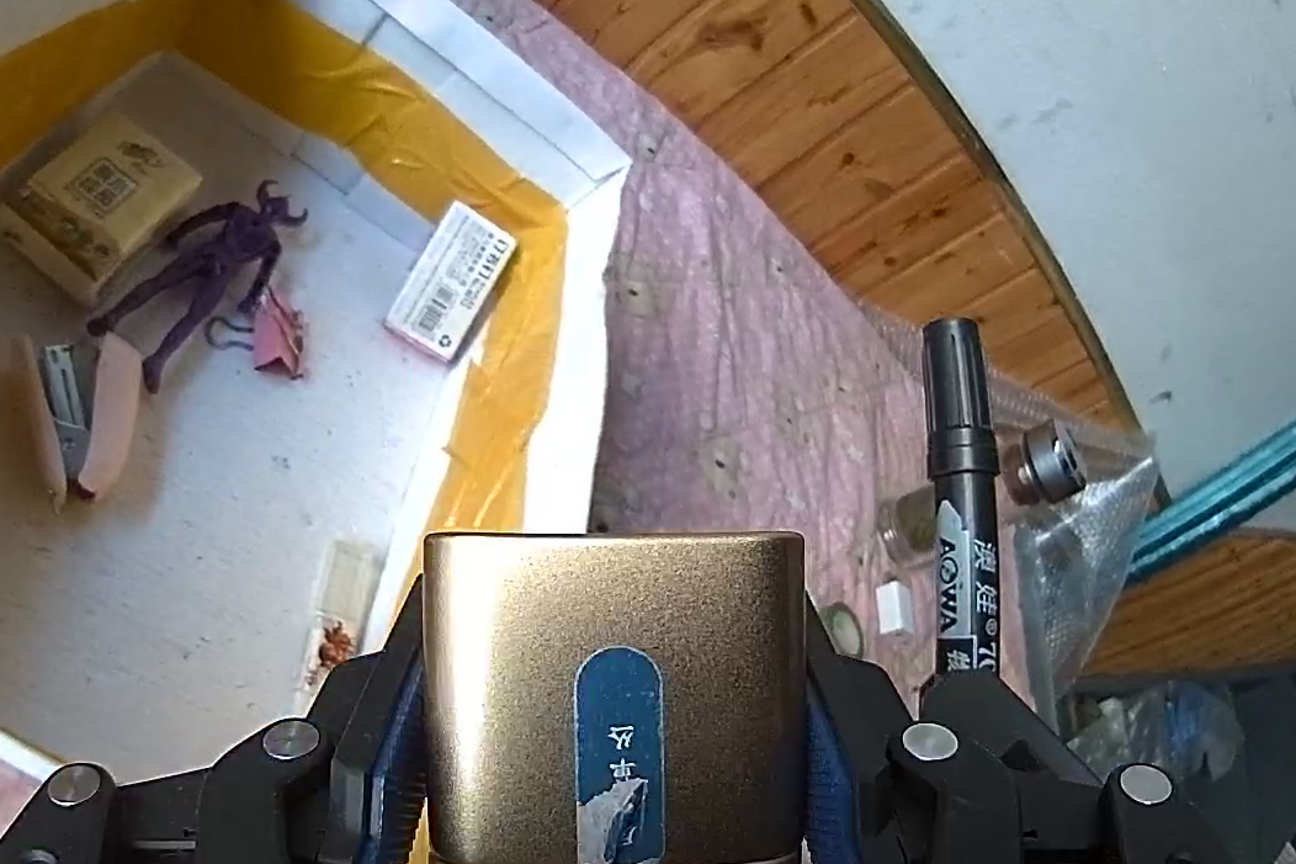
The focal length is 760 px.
From the middle of the image, which direction, left or right, should a sideways sweep go so that it reaches the border having never met the pink stapler seen at (75, 419)? right
If a text caption were centered exactly between the tissue pack seen at (104, 203) and the eraser seen at (451, 284), on which side of the caption would the tissue pack seen at (104, 203) be: right or left? left
If the pink stapler seen at (75, 419) gets towed away from the middle of the image, which side goes last, left or right? right
If the eraser seen at (451, 284) is pushed straight away from the tissue pack seen at (104, 203), which way does the eraser seen at (451, 284) slide in the image, left or right? right
Suppose you tipped the photo onto its side so its top edge faced right. Which of the pink stapler seen at (75, 419) or the eraser seen at (451, 284) would sit nearer the right edge? the eraser
